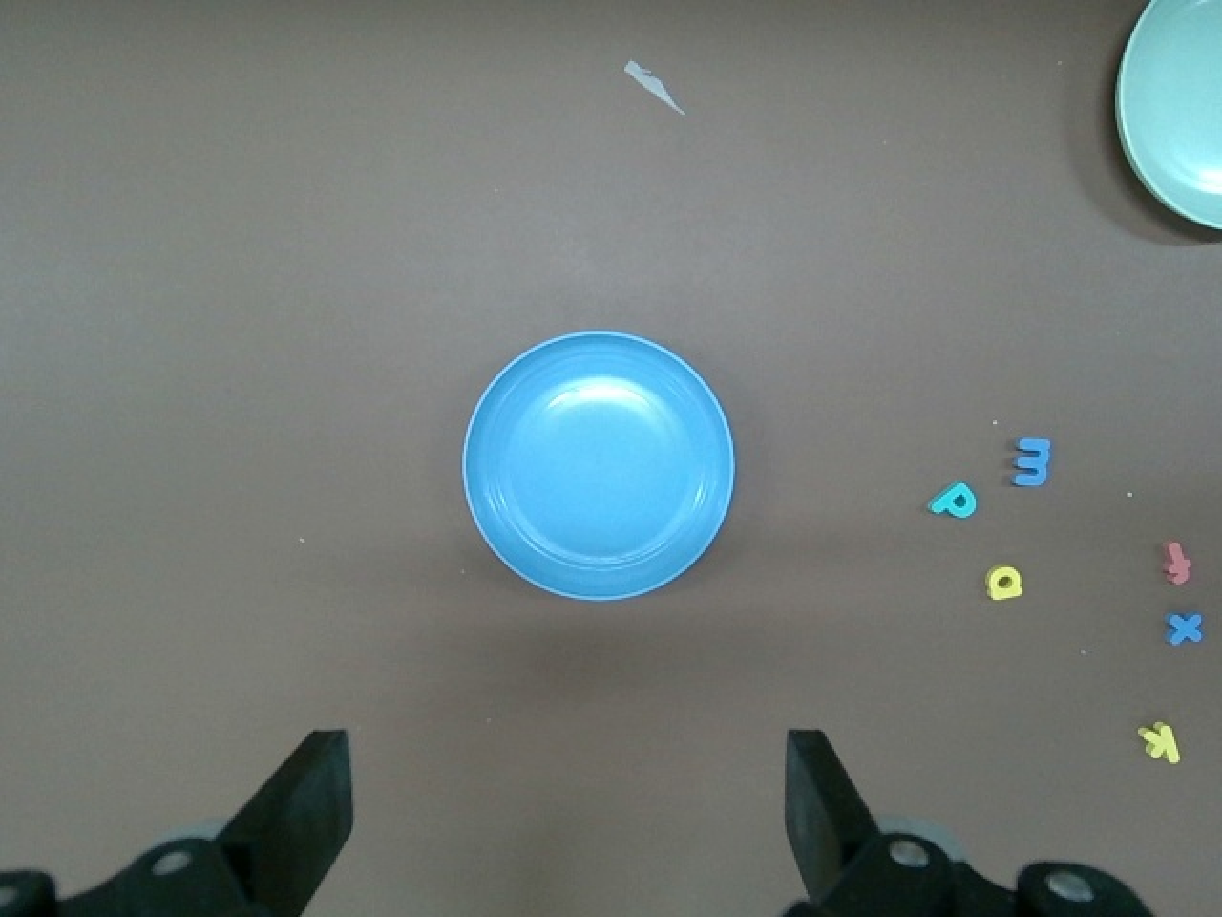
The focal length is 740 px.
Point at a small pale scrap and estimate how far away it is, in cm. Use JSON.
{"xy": [634, 67], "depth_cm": 53.2}
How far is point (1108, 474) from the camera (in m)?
0.57
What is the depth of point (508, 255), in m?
0.55
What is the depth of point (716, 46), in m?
0.53
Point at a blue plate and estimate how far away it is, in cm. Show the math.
Location: (600, 447)
Edges: (464, 466), (734, 466)
Size in the image = 734 - 464 = 270 px
Real size ≈ 19.7 cm
Depth = focal length × real size / size in the image = 740 × 19.7 / 270 = 54.0 cm
